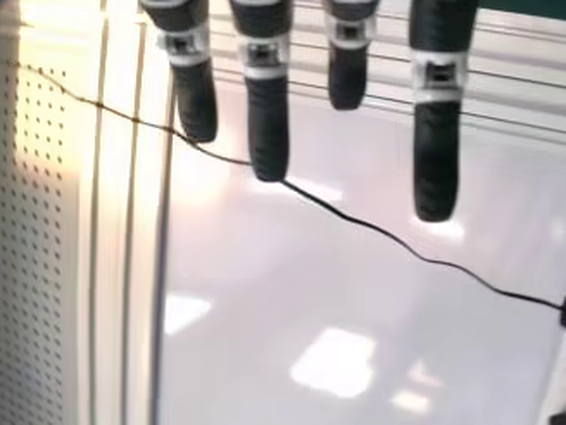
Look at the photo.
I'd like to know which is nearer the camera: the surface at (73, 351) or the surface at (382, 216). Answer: surface at (382, 216)
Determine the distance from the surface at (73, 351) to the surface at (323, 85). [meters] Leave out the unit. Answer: 0.539
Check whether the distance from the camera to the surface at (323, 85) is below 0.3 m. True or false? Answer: false
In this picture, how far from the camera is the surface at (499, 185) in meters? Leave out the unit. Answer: 0.621
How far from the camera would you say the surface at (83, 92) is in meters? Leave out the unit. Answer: 0.799
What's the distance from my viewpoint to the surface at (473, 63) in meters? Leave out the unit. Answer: 0.605
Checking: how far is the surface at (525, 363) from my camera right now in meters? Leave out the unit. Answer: 0.640
